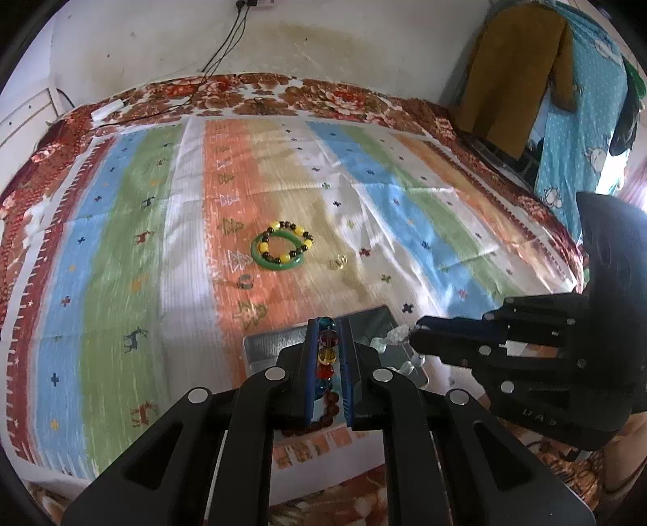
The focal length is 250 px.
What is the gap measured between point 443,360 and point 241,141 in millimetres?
613

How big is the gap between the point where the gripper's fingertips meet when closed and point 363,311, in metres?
0.10

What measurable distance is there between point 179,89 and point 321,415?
3.666 ft

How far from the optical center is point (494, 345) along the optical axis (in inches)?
4.37

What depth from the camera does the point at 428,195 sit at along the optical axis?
0.57m

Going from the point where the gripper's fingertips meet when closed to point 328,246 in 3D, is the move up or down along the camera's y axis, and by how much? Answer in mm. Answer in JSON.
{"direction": "up", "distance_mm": 66}

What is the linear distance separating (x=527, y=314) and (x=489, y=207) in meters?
0.70

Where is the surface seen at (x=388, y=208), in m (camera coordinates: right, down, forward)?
(0.119, -0.116, 0.474)

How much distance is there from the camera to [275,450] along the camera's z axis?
0.18 metres

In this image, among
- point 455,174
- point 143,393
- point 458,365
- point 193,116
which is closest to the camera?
point 458,365

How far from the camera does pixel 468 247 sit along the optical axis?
0.47 meters

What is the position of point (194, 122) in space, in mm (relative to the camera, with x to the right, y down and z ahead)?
(-390, -424, 560)

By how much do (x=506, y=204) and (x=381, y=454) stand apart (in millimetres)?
905

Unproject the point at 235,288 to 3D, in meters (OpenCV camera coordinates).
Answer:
(-0.112, 0.026, 0.287)

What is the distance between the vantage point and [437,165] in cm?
76.4

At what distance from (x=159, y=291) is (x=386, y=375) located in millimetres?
282

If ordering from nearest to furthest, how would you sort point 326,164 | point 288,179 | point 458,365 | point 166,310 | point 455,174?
point 458,365, point 166,310, point 288,179, point 326,164, point 455,174

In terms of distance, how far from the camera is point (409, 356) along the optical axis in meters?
0.21

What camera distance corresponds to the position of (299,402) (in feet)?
0.23

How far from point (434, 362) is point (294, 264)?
0.22m

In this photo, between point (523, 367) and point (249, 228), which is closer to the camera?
point (523, 367)

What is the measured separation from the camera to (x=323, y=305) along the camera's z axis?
303mm

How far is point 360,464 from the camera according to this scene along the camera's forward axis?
186 mm

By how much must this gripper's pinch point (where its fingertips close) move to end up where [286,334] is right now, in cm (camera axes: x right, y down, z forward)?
(-3.5, 2.1, 7.0)

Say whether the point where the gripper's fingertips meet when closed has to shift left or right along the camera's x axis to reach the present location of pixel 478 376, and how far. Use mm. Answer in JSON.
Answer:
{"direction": "right", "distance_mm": 76}

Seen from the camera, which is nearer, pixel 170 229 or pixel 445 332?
pixel 445 332
